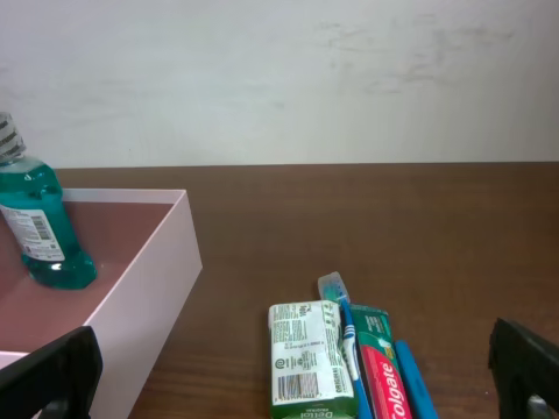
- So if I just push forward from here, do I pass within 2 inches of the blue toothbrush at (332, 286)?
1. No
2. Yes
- 1. No
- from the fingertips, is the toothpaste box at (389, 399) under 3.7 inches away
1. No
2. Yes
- 1. No
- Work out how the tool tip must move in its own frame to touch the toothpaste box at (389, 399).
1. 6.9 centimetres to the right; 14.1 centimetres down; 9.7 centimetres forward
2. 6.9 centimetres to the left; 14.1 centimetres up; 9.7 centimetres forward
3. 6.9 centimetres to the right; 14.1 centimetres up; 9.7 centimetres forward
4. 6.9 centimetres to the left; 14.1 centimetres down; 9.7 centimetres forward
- 1. 6.9 centimetres to the right; 14.1 centimetres down; 9.7 centimetres forward
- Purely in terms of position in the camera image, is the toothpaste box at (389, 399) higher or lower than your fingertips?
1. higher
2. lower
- 2. lower
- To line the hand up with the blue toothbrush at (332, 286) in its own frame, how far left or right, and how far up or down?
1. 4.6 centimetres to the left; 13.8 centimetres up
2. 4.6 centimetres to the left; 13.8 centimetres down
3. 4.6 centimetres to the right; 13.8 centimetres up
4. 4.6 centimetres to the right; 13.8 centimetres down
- 4. 4.6 centimetres to the right; 13.8 centimetres down
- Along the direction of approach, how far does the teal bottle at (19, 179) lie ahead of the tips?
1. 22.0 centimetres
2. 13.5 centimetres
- 1. 22.0 centimetres
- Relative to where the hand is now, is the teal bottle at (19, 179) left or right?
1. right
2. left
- 2. left
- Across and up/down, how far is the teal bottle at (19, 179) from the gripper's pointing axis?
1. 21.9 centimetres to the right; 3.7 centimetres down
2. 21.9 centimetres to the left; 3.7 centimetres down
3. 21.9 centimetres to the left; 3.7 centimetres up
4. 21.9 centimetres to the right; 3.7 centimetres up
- 2. 21.9 centimetres to the left; 3.7 centimetres down
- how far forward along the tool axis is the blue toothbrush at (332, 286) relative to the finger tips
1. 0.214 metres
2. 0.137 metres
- 1. 0.214 metres
